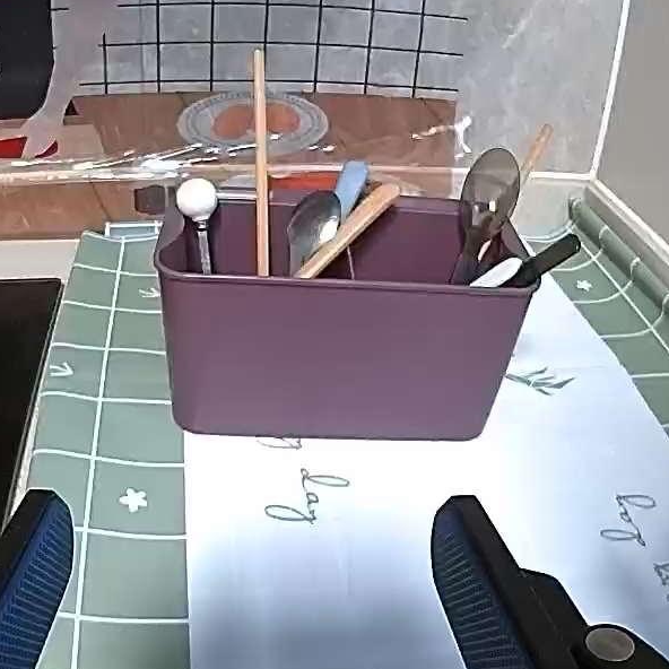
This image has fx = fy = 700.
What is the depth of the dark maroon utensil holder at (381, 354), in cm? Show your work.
Actual span ≈ 18.0 cm
Opposite edges: (161, 310), (522, 320)
Span in pixels = √((522 - 161)² + (320 - 310)²) = 361 px
Depth = focal length · actual span / span in pixels = 700 · 18.0 / 361 = 34.9 cm
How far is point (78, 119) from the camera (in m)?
0.522
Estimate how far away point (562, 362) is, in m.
0.441
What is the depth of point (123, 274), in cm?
51.3
